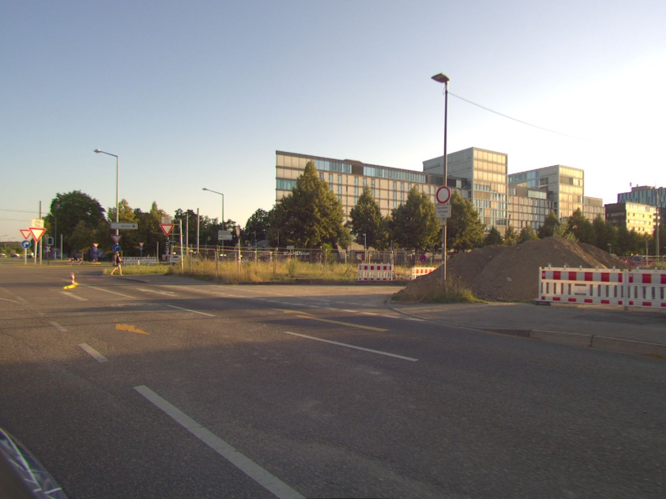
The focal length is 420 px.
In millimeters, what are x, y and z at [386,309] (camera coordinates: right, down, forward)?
(1583, 1696, 12081)

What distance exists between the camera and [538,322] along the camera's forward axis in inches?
331

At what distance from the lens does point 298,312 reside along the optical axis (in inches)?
424

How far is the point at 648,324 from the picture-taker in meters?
7.72

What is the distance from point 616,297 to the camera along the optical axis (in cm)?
1366

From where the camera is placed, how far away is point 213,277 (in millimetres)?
23954

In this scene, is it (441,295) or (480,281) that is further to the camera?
(480,281)

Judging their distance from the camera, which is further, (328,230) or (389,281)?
(328,230)

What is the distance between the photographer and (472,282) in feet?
51.9

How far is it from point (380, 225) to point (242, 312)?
54.4 m

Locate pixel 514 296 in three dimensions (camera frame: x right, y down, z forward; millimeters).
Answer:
(6264, 1583, 14114)

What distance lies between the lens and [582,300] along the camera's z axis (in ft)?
37.5

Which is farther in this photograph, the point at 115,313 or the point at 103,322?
the point at 115,313

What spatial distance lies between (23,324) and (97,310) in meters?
2.35

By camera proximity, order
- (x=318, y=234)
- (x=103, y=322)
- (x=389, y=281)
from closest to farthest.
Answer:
(x=103, y=322)
(x=389, y=281)
(x=318, y=234)

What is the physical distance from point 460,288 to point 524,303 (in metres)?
3.20

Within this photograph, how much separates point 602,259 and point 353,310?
12277mm

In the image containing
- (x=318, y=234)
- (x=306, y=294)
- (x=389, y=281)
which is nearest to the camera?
(x=306, y=294)

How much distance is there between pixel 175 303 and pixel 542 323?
1026 cm

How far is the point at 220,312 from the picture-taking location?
10989 mm

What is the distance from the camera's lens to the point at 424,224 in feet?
218

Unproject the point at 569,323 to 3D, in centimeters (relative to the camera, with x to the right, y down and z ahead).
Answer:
(466, 141, 800)

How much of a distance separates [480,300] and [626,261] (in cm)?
967
